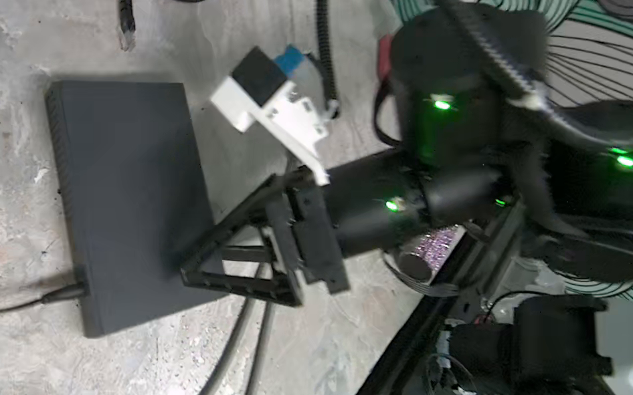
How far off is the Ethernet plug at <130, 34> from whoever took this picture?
The depth is 13 in.

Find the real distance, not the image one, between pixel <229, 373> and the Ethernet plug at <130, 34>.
I'd say 10 in.

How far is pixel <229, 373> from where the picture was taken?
Approximately 14 in.

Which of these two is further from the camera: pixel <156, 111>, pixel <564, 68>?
Pixel <564, 68> sits farther back.

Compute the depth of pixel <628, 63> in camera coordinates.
Maybe 25 in.

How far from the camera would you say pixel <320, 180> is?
Roughly 11 in.

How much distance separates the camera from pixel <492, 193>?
Estimated at 11 in.

